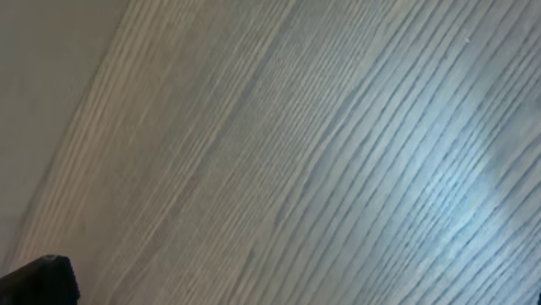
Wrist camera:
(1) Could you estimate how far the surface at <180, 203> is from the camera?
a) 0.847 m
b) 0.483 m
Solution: b
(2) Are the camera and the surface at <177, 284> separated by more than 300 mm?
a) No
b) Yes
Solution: b
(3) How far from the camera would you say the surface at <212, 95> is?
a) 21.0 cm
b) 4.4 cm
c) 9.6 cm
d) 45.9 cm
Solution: d
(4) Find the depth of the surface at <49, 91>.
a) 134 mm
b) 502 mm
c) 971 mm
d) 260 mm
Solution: b
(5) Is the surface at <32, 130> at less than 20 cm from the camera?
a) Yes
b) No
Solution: b
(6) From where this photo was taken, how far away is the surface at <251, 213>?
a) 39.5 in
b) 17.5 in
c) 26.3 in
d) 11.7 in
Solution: b
